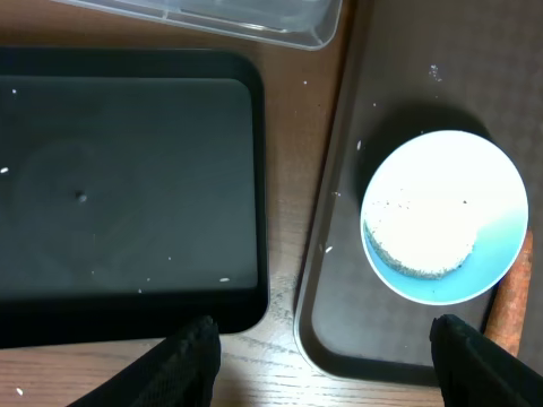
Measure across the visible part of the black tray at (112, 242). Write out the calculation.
Actual size ~ 20.6 cm
Edges: (113, 50), (113, 339)
Size in the image = 339 - 50 = 289 px
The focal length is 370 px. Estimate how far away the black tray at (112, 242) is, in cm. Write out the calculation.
Depth = focal length * actual size / size in the image = 370 * 20.6 / 289 = 26.4 cm
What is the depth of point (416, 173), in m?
0.281
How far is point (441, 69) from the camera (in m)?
0.283
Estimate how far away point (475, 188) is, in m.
0.282
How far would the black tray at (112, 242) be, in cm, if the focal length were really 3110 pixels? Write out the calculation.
Depth = focal length * actual size / size in the image = 3110 * 20.6 / 289 = 221.7 cm
